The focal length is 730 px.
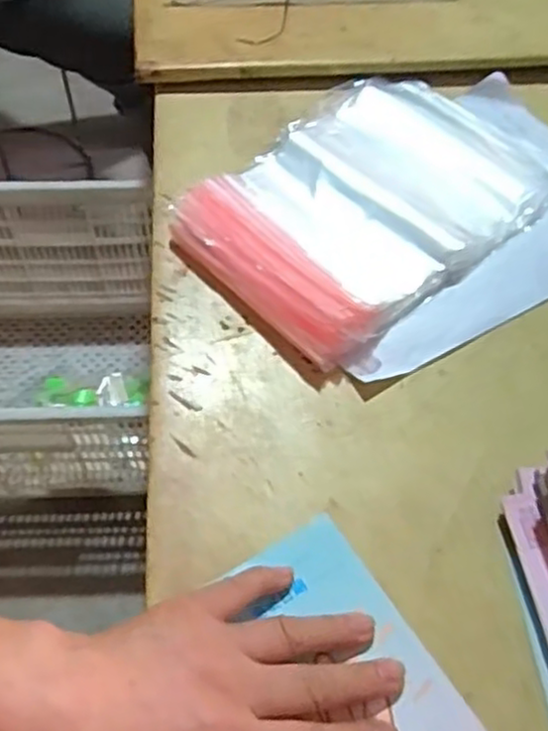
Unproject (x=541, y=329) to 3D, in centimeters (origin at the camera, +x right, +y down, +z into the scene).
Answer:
(19.1, -2.6, 52.2)

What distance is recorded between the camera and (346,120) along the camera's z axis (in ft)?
2.045

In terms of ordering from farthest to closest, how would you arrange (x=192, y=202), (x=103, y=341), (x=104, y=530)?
(x=103, y=341) → (x=104, y=530) → (x=192, y=202)

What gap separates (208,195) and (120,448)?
621 millimetres

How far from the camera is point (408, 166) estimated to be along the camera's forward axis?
589mm

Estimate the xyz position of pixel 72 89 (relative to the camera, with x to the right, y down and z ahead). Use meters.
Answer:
(-0.486, -0.665, 1.736)

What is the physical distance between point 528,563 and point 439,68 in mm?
453

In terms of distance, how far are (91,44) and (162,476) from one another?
90.7 centimetres

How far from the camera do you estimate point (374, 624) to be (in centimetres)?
39.8

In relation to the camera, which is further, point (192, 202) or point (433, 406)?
point (192, 202)

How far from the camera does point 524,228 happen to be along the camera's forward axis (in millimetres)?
570

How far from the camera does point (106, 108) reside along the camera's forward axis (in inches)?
69.58

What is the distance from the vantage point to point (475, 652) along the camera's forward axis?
1.315 feet

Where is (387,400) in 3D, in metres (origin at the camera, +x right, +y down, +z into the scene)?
(0.076, 0.023, 0.487)

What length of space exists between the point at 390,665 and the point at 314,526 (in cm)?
8.8

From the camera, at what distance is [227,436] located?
465 mm

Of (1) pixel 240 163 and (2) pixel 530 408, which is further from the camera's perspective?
(1) pixel 240 163

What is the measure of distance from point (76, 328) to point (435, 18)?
968 mm

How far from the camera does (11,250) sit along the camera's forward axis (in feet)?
4.269

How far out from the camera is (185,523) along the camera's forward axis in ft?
1.429

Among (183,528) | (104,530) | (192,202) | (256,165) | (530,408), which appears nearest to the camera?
(183,528)

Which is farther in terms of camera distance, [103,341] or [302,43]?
[103,341]

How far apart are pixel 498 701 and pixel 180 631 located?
0.176 meters
